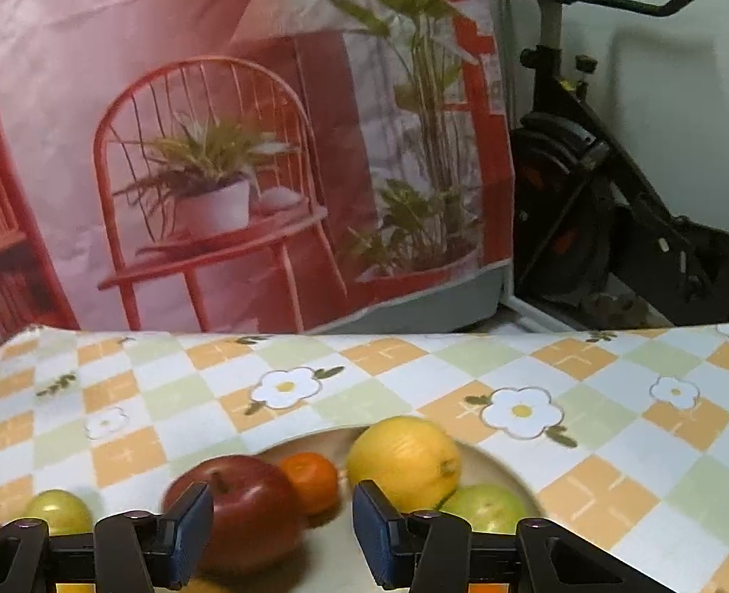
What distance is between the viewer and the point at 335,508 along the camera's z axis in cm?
25.0

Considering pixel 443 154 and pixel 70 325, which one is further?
pixel 443 154

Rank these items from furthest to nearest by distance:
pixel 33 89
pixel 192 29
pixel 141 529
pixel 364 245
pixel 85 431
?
1. pixel 364 245
2. pixel 192 29
3. pixel 33 89
4. pixel 85 431
5. pixel 141 529

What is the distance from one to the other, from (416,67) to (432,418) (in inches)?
34.37

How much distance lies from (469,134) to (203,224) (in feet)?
2.047

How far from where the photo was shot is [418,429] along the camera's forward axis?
0.224 meters

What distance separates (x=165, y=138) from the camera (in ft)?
2.596

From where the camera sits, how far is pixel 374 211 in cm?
104.2

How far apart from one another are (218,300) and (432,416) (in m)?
0.692

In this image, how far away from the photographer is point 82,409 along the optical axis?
0.384m

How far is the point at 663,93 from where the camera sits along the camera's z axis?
1.045 m

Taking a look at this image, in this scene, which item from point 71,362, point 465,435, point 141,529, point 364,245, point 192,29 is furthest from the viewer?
point 364,245

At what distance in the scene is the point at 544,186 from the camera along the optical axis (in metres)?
1.187

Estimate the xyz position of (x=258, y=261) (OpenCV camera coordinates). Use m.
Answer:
(-0.202, -0.069, 0.947)

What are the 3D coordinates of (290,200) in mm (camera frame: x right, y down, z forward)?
(-137, -187, 943)

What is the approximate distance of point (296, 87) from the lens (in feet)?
2.875

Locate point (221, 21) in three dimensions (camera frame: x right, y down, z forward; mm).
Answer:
(-228, -501, 770)

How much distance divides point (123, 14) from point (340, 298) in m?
0.716

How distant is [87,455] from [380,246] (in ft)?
2.703

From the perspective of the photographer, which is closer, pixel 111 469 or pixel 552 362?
pixel 111 469

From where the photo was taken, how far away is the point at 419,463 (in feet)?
0.687

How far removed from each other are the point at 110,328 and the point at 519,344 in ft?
2.445

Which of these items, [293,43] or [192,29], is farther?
[293,43]
